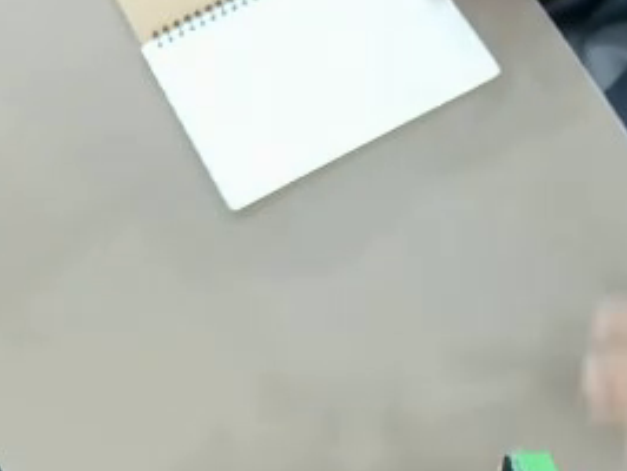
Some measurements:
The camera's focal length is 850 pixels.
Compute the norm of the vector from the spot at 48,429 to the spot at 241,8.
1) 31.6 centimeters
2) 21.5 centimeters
1
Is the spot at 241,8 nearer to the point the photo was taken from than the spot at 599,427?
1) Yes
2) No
2
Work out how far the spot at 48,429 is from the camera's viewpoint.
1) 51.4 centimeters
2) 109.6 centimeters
1
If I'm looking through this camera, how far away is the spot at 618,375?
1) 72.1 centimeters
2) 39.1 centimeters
2
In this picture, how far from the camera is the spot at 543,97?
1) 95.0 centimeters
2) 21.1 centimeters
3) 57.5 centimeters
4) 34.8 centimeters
3
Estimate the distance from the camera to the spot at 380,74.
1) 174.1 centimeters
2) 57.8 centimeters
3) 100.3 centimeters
2
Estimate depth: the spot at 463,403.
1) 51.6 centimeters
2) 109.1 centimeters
1
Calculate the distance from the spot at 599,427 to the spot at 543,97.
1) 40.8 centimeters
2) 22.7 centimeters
2
